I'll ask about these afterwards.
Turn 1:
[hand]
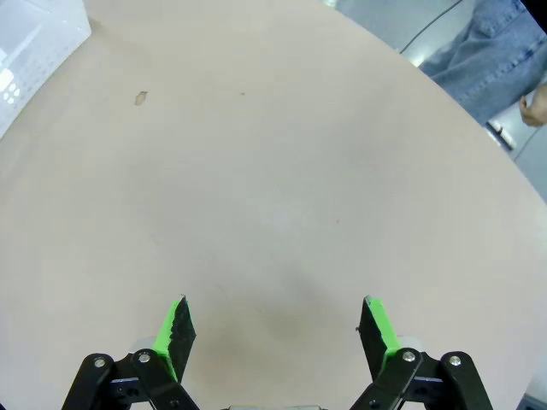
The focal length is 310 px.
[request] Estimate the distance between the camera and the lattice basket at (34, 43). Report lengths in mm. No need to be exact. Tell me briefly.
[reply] Close to 188 millimetres.
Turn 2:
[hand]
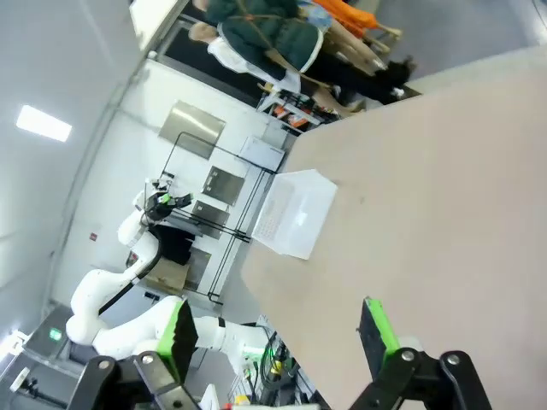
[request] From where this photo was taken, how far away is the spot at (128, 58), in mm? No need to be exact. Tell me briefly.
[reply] Looks like 3217 millimetres.
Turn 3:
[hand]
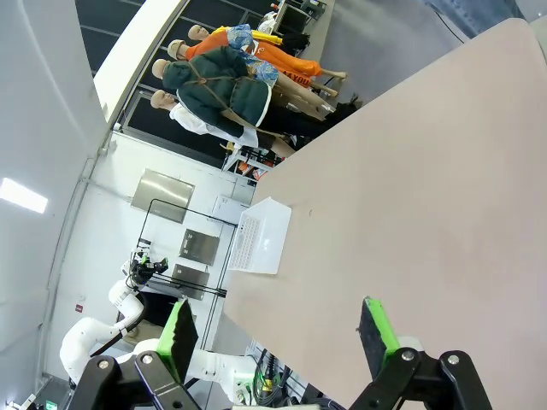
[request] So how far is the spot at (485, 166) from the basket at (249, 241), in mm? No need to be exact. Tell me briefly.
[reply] About 839 millimetres, straight-line.
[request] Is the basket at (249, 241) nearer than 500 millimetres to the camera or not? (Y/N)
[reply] N.
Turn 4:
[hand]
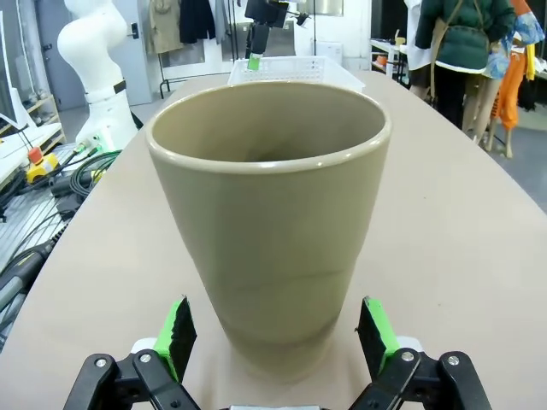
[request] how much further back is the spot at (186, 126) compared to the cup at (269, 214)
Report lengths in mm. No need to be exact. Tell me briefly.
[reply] Looks like 43 millimetres.
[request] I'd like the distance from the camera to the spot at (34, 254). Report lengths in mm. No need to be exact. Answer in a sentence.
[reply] Its depth is about 409 millimetres.
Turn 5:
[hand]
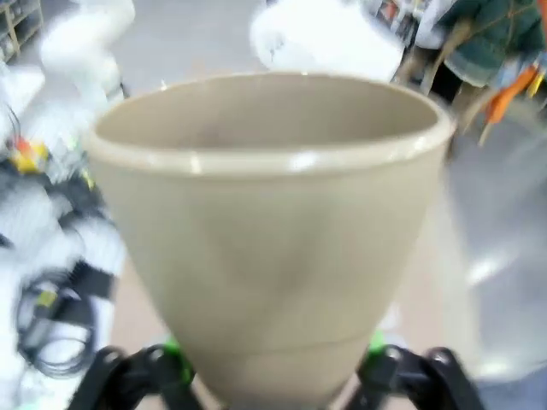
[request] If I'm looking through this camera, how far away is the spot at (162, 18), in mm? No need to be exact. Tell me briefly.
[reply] 2329 millimetres, roughly.
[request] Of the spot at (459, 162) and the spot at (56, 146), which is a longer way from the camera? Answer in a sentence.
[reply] The spot at (459, 162) is further away.
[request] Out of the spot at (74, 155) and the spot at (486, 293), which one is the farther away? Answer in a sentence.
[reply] The spot at (486, 293) is farther.
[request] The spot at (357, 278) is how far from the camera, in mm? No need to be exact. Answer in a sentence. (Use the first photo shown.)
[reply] The spot at (357, 278) sits about 258 millimetres away.
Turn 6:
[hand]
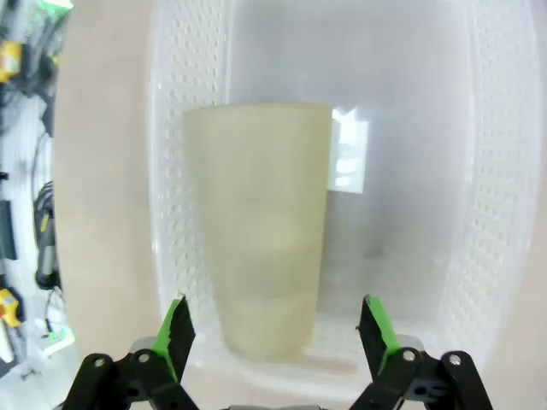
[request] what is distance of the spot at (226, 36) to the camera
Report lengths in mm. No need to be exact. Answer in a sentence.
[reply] The camera is 217 millimetres from the spot at (226, 36).
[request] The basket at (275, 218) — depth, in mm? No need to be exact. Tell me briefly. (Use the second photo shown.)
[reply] Roughly 961 millimetres from the viewpoint.
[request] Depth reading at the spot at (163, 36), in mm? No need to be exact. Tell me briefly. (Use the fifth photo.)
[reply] Roughly 2184 millimetres from the viewpoint.
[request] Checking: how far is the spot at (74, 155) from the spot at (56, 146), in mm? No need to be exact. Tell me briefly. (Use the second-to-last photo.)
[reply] About 85 millimetres, straight-line.
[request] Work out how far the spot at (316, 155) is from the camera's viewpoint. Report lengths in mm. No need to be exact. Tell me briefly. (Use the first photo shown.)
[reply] Somewhere near 272 millimetres.
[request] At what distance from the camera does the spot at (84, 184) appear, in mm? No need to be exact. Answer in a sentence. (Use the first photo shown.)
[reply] It's roughly 238 millimetres from the lens.
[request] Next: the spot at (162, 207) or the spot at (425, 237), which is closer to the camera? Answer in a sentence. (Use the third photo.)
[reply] That would be the spot at (425, 237).
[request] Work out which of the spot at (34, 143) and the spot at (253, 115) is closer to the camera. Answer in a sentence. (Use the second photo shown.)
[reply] It looks like the spot at (34, 143) is nearer.
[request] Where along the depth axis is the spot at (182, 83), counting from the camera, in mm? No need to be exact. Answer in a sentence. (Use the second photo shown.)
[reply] That's 3934 millimetres.
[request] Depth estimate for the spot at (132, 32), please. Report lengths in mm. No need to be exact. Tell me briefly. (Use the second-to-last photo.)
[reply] 2156 millimetres, roughly.
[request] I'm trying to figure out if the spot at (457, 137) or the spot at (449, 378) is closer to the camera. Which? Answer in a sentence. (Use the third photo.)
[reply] Pretty sure it's the spot at (449, 378).
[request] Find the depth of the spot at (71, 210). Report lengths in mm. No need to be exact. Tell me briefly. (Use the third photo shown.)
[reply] Maybe 3506 millimetres.
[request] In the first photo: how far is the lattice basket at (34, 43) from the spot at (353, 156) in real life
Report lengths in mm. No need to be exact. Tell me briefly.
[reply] 321 millimetres or so.
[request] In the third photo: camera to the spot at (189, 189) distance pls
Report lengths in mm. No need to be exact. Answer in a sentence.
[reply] The camera is 4319 millimetres from the spot at (189, 189).
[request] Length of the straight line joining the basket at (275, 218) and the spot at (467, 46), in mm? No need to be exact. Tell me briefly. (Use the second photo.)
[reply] 1796 millimetres
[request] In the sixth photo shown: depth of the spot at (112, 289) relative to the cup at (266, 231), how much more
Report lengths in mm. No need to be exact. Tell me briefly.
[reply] Roughly 142 millimetres farther from the camera.
